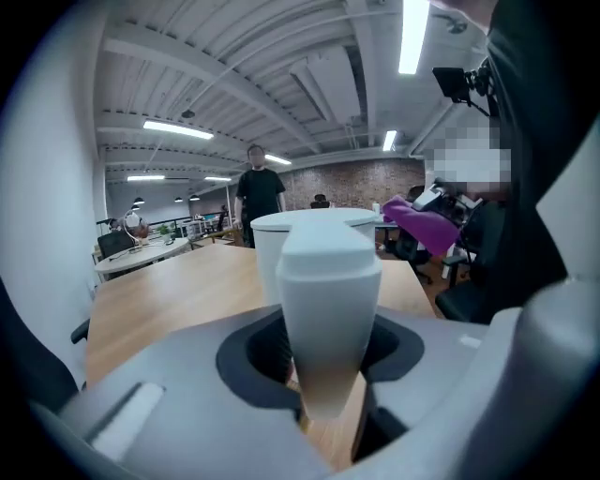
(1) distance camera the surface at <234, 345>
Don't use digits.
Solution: five centimetres
